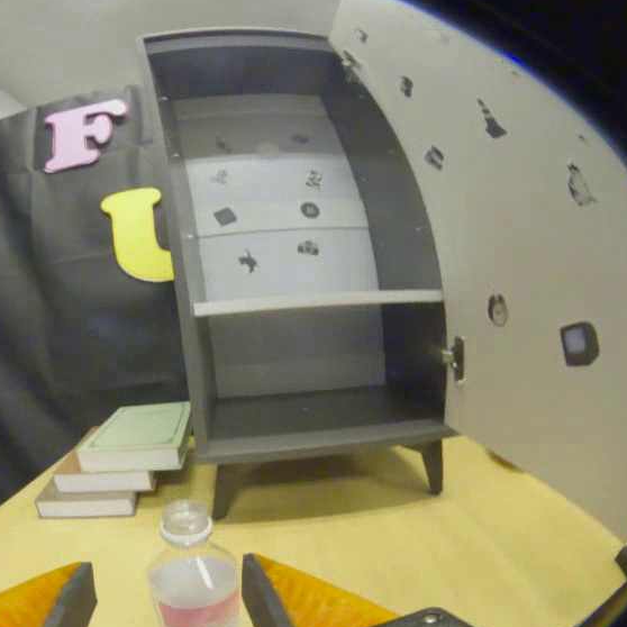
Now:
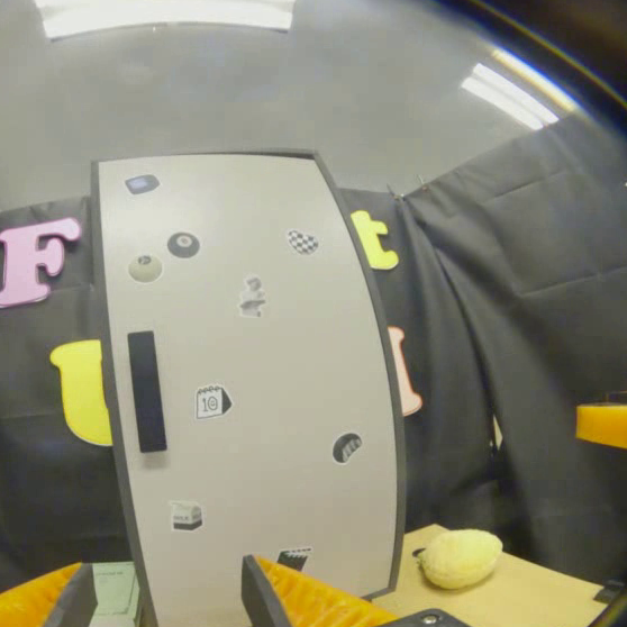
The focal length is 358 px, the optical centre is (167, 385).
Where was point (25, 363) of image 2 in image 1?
[76, 214]
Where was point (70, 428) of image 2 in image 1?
[122, 267]
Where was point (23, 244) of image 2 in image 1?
[70, 122]
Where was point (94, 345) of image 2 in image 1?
[147, 191]
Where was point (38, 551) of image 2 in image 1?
[85, 400]
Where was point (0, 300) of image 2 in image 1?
[50, 166]
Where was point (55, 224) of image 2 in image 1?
[101, 105]
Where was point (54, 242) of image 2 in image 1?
[101, 118]
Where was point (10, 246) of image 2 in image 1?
[58, 125]
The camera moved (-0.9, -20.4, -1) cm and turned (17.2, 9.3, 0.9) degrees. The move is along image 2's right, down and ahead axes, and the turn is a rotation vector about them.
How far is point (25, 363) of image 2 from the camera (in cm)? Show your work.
Match in image 1: (76, 214)
Lens distortion: too large to triangulate
Estimated depth ≈ 99.4 cm
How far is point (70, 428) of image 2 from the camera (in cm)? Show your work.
Match in image 1: (122, 267)
Lens distortion: too large to triangulate
Estimated depth ≈ 96.3 cm
